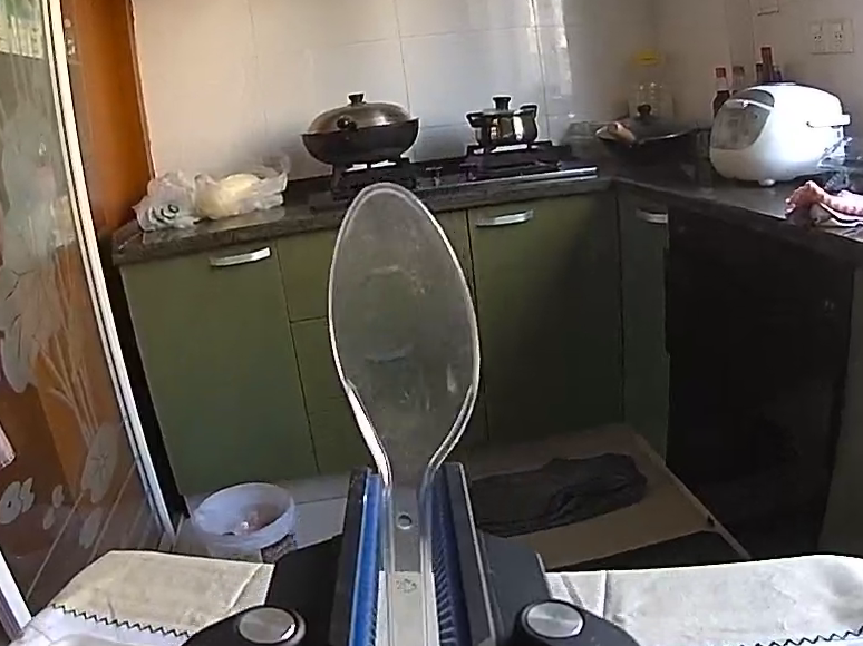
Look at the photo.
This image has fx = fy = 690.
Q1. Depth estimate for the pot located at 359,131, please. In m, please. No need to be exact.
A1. 1.72 m

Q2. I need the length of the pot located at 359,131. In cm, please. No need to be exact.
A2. 30 cm

